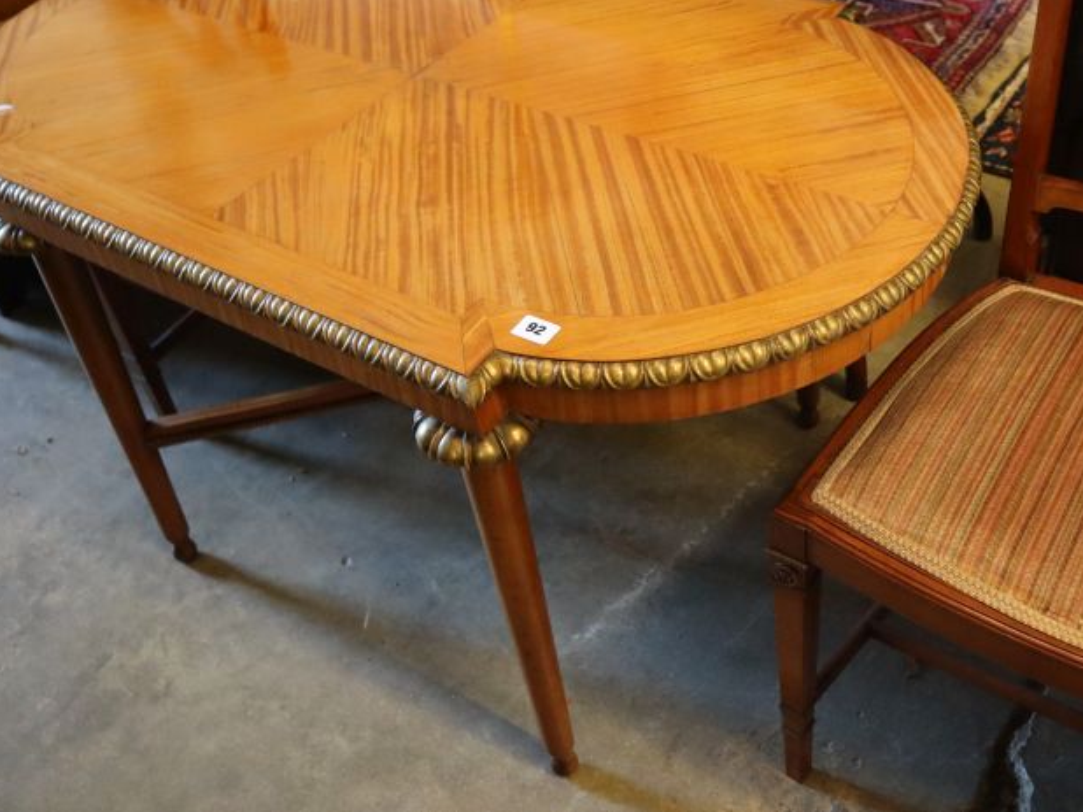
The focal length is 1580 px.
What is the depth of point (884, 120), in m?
1.603
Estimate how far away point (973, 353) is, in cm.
160.3
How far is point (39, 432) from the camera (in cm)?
224.2
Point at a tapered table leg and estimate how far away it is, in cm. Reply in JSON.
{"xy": [524, 600], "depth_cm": 158.7}
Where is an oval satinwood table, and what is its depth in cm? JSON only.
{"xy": [472, 185], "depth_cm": 154.6}
